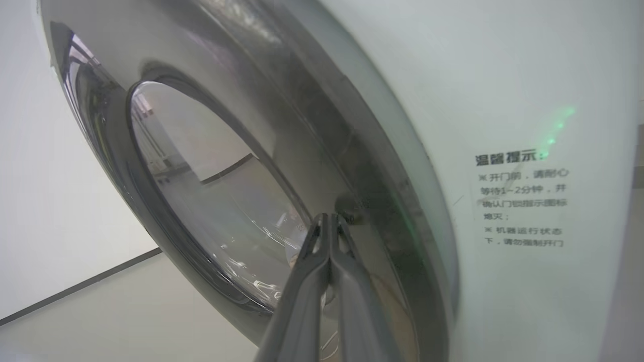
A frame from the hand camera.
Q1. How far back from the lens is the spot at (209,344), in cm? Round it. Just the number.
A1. 70

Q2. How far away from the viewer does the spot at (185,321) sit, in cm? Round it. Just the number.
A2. 80

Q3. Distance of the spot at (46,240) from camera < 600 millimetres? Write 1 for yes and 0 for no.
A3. 0

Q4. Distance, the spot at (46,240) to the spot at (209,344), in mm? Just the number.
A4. 985

